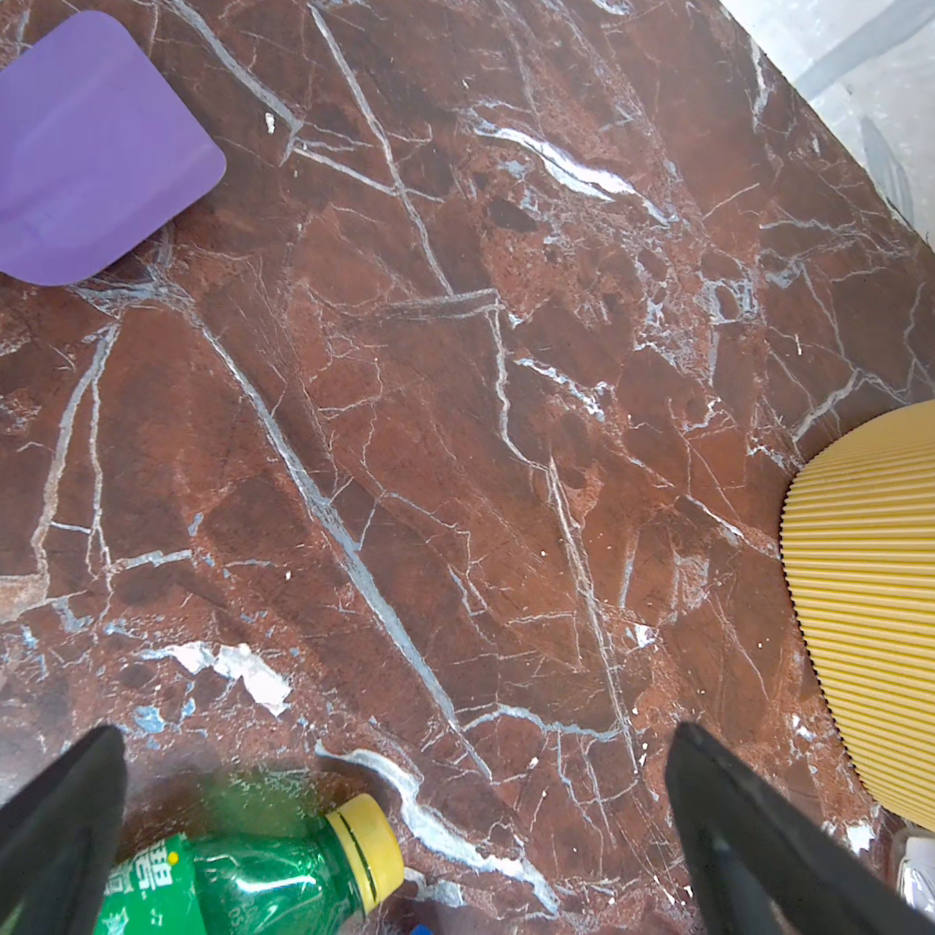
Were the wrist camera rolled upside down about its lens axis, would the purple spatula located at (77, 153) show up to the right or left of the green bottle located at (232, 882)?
Right.
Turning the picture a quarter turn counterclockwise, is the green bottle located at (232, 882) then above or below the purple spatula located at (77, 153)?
Above.
